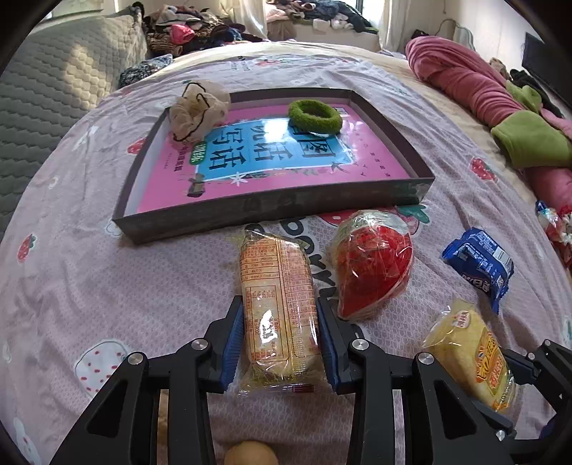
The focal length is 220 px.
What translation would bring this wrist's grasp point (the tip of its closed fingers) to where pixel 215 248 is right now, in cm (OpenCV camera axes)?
(-5.3, -3.2, 3.7)

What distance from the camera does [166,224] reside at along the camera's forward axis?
0.161m

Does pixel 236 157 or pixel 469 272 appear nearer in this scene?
pixel 469 272

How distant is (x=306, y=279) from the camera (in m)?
0.117

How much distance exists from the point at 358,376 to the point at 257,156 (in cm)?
21.8

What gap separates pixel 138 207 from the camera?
7.15 inches

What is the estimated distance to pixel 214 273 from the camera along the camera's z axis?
0.507 ft

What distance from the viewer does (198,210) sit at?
0.158 metres

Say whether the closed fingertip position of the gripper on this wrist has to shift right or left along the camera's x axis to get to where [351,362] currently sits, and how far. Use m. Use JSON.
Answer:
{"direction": "right", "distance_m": 0.026}

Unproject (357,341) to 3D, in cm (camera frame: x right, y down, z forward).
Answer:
(2.9, 3.8, 7.8)

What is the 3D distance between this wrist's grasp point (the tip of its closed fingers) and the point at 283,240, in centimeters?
3.8

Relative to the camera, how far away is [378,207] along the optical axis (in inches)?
7.41

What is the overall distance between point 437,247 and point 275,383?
6.59 inches

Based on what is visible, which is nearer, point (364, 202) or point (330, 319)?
point (330, 319)

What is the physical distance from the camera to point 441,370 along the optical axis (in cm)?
5.4

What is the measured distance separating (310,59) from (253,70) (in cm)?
24.2

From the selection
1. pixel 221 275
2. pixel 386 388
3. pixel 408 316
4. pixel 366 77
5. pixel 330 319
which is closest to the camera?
pixel 386 388

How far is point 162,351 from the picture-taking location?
0.390 ft

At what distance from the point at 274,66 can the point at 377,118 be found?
0.374 meters

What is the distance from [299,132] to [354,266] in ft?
0.675

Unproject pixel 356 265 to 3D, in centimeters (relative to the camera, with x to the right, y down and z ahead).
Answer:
(3.9, 1.0, 11.0)

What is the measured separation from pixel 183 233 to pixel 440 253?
0.723 ft

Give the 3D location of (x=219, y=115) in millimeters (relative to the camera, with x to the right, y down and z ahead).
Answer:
(-77, -158, 228)

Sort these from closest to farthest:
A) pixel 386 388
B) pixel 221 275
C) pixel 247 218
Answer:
pixel 386 388 → pixel 221 275 → pixel 247 218

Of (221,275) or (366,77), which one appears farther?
(366,77)

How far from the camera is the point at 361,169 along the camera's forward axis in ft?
0.693

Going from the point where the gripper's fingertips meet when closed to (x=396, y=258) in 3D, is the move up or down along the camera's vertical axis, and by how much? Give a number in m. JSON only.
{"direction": "up", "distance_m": 0.028}
